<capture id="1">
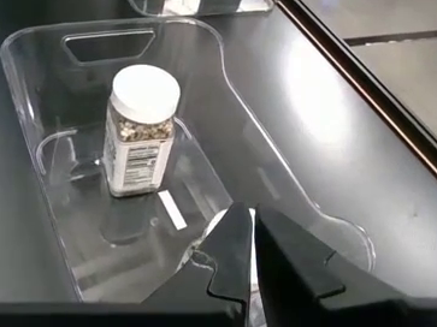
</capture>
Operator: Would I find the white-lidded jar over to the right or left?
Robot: left
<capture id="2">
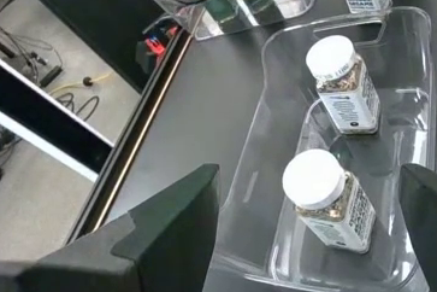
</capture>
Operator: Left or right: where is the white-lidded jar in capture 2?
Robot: right
